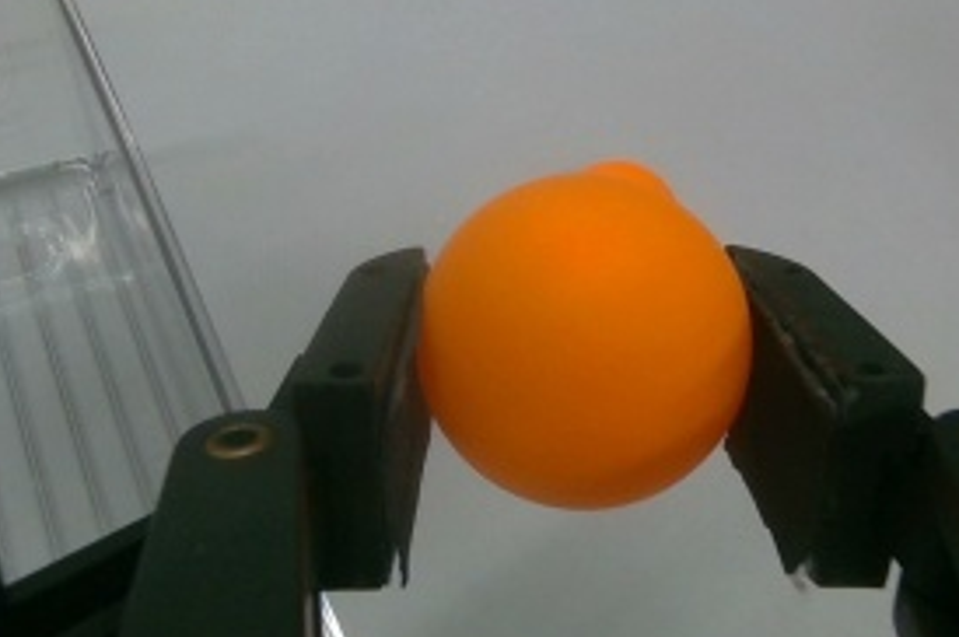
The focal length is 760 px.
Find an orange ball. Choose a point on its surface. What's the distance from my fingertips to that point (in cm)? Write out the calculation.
Where the fingertips would meet: at (569, 306), depth ≈ 11.2 cm
Orange ball: at (586, 337), depth ≈ 6.9 cm
Ahead = object depth - fingertip depth = 6.9 - 11.2 = -4.3 cm
Right of the fingertips ≈ -0.3 cm
Down from the fingertips ≈ 0.0 cm
Straight-line distance = √(ahead² + right² + down²) = √((-4.3)² + (-0.3)² + 0.0²) = 4.3 cm
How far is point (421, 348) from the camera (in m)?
0.08
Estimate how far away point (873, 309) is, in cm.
26.2
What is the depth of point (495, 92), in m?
0.29
